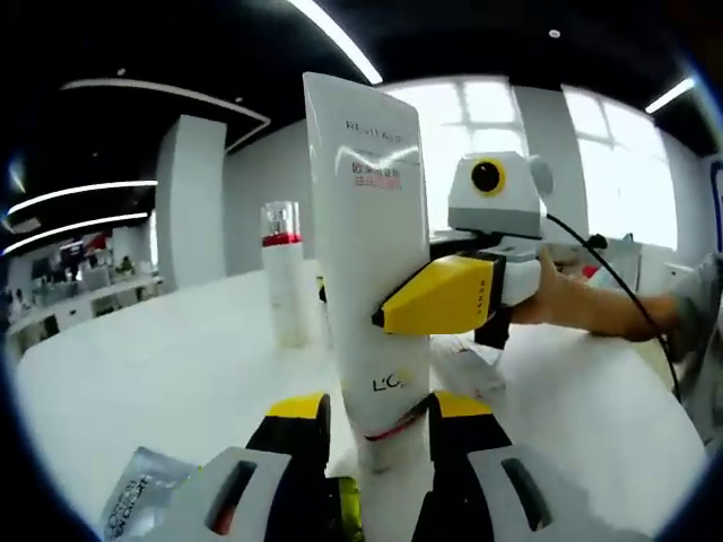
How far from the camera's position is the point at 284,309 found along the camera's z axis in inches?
10.14

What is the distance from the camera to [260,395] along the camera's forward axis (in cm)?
17.3

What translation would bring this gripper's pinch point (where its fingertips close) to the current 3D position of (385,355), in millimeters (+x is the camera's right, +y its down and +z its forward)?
(7, -24, -37)

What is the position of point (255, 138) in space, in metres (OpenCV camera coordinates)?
(-1.742, -2.171, 2.736)

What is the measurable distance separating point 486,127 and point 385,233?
8.676 ft

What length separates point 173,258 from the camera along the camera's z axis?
176.1 centimetres

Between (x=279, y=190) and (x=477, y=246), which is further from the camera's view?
(x=279, y=190)

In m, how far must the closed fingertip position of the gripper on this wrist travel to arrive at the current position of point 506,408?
0.107

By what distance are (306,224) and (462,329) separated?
111.58 inches

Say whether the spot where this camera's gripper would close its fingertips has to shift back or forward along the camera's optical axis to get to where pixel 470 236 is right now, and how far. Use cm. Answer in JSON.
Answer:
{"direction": "forward", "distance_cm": 3.2}

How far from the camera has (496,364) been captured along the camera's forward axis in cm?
19.8

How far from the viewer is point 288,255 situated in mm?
249

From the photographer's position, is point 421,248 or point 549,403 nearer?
point 421,248

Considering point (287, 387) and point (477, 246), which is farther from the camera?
point (287, 387)

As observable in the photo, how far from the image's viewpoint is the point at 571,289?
0.153m

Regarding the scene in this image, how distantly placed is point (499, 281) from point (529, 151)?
2.600 metres

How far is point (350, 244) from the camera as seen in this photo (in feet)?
0.237

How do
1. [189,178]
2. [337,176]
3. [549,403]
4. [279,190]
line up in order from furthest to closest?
1. [279,190]
2. [189,178]
3. [549,403]
4. [337,176]

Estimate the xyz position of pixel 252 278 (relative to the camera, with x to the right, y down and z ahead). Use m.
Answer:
(-0.492, -0.028, 0.885)

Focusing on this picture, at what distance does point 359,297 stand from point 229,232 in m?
3.902

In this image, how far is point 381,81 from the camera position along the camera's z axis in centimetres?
201.2

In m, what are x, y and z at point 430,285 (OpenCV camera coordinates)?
(0.018, 0.000, 0.075)

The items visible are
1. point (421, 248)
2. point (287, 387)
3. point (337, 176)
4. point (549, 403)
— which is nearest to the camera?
point (337, 176)

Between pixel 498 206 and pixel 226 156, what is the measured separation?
14.231ft

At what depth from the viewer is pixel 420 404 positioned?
103 mm

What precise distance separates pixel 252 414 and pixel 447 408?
0.146 meters

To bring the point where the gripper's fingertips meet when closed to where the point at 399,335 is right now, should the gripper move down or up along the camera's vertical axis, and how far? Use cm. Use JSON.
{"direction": "up", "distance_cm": 3.1}
